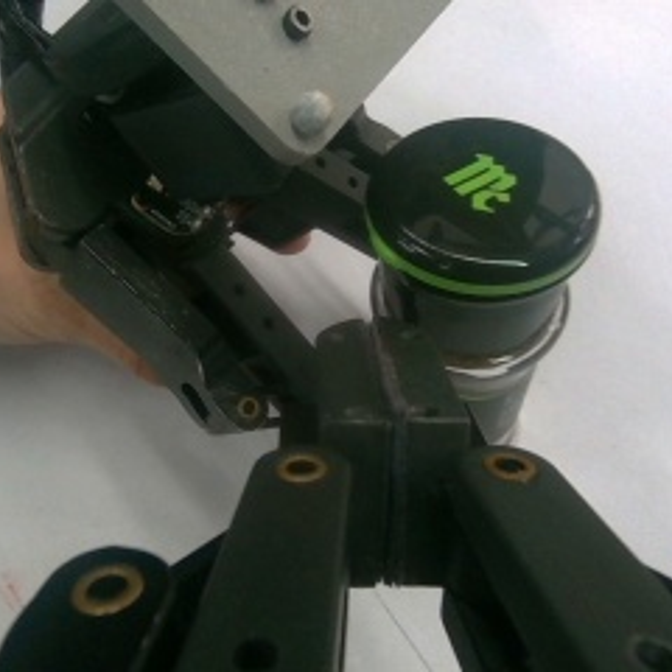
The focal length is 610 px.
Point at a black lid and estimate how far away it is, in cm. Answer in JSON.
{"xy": [480, 189], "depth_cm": 10.6}
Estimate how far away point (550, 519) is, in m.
0.062
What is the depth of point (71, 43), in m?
0.111
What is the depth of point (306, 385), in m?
0.138
